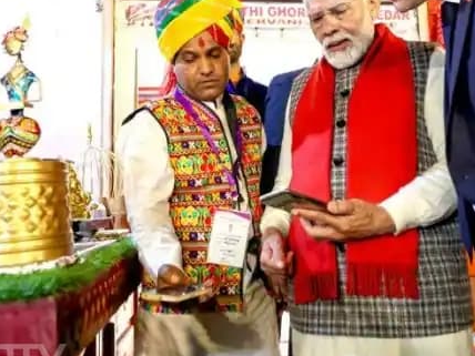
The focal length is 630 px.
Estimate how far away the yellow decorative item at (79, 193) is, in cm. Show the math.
Edges: (72, 162), (82, 220)
Real size ≈ 18.4 cm
Size in the image = sqrt((82 - 72)^2 + (220 - 162)^2) = 59 px
Distance from the camera = focal length * real size / size in the image = 630 * 18.4 / 59 = 196.5 cm
